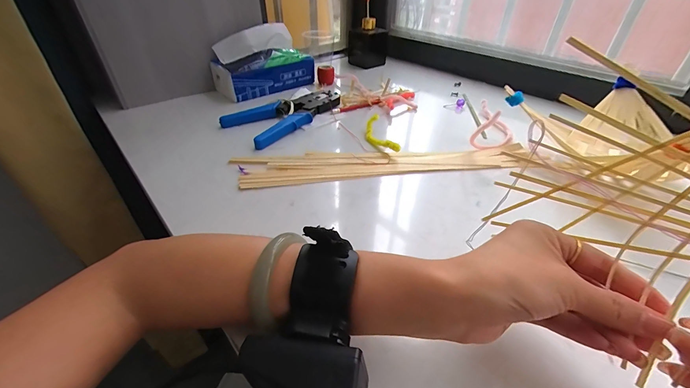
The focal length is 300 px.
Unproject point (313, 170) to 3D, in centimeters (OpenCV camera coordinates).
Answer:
(-3.8, -2.8, 37.0)

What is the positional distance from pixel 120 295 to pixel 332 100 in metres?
0.410

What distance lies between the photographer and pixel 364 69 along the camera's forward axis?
71.4 centimetres

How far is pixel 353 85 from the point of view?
1.920 feet

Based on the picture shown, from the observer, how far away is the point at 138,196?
0.771 meters

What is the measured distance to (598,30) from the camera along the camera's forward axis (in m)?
0.613

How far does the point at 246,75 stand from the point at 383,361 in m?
0.504

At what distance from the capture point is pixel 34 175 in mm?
614

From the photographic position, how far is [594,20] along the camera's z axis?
24.04 inches

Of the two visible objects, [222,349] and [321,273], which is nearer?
[321,273]

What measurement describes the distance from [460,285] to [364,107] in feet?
1.392

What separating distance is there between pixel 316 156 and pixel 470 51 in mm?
496

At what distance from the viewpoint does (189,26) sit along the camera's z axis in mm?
513

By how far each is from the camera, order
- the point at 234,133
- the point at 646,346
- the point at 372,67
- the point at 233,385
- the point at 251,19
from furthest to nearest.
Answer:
the point at 372,67, the point at 251,19, the point at 233,385, the point at 234,133, the point at 646,346

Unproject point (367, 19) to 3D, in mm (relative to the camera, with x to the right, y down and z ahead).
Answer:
(52, -400, 692)

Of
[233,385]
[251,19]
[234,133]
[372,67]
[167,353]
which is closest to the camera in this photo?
[234,133]

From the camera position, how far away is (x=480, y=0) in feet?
2.342

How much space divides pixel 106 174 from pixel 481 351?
80.5 cm

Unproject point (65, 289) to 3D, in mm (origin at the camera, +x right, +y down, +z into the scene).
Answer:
(-170, 58, 184)

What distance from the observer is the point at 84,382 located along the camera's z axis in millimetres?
164

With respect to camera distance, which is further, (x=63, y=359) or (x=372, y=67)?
(x=372, y=67)

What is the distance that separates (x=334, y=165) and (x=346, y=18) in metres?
0.642

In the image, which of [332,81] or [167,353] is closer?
[332,81]
